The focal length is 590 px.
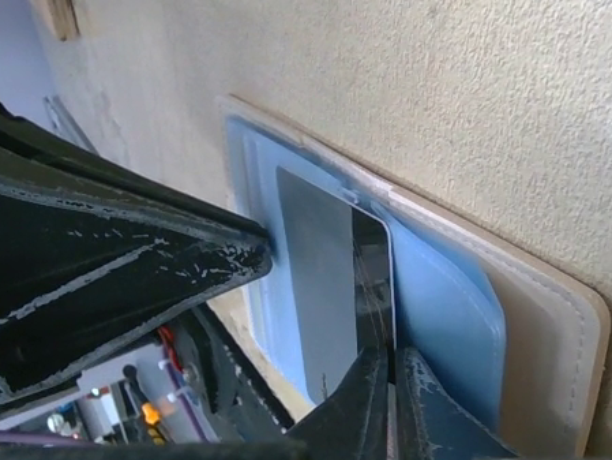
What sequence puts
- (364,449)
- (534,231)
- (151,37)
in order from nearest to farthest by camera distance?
(364,449) < (534,231) < (151,37)

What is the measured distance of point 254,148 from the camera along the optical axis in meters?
0.193

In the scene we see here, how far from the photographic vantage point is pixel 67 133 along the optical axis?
0.634 meters

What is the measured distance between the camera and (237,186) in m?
0.218

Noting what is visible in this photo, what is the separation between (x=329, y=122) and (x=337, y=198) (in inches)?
0.77

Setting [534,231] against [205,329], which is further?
[205,329]

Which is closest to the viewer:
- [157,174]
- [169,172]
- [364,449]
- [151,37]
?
[364,449]

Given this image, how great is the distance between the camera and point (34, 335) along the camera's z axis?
6.86 inches

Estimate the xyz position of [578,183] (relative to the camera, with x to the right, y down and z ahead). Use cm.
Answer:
(4.3, -0.7, 8.8)

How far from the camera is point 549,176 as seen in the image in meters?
0.093

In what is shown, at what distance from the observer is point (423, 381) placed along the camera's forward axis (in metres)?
0.108

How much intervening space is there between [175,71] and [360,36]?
145mm

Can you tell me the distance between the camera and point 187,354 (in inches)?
15.82

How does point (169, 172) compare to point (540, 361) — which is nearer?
point (540, 361)

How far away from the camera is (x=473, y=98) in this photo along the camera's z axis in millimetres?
104

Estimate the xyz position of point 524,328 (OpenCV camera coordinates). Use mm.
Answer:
(41, 19, 107)

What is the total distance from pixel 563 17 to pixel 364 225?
0.073 metres

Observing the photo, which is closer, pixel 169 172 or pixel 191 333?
pixel 169 172

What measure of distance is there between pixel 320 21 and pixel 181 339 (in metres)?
0.291

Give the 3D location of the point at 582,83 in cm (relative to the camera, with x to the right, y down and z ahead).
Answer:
(4.0, -2.1, 8.2)

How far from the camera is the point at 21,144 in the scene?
0.547ft

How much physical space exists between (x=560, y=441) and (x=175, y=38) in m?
0.203

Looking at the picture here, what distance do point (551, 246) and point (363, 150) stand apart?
58mm
